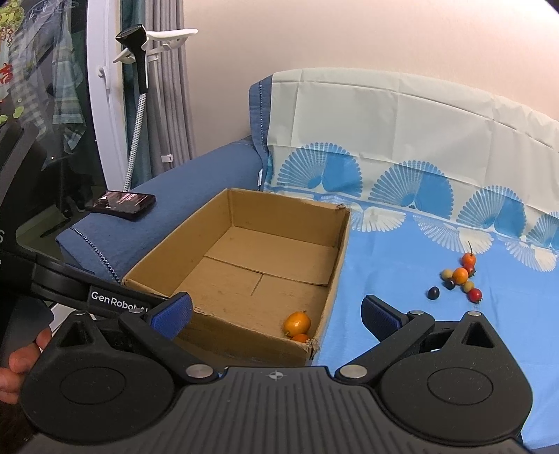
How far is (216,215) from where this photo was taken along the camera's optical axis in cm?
55.3

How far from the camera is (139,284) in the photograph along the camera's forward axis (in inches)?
12.46

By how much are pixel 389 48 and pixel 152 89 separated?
821 millimetres

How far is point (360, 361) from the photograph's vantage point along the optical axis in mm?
62

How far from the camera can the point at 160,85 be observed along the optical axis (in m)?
0.850

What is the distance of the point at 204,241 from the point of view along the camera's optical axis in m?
0.524

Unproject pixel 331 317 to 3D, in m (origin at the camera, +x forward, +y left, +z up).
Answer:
(0.437, -0.096, -0.146)

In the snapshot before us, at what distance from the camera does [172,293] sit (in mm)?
436

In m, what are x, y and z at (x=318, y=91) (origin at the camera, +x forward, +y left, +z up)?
(0.698, -0.125, 0.430)

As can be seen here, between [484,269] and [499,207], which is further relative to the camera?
[499,207]

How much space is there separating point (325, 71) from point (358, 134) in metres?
0.228

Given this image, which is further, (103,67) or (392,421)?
(103,67)

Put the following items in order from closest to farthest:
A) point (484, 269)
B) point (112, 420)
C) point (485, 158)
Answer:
point (112, 420) → point (484, 269) → point (485, 158)

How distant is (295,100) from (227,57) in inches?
17.05

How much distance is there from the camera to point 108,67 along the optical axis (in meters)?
0.778

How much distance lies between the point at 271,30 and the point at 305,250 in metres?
0.830

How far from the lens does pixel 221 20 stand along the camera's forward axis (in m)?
0.796

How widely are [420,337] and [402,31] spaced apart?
0.958 metres

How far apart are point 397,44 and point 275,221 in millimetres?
727

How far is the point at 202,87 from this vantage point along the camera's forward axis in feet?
3.273

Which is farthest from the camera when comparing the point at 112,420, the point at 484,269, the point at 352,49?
the point at 352,49

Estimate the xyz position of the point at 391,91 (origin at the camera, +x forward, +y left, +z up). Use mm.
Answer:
(621, -328, 412)
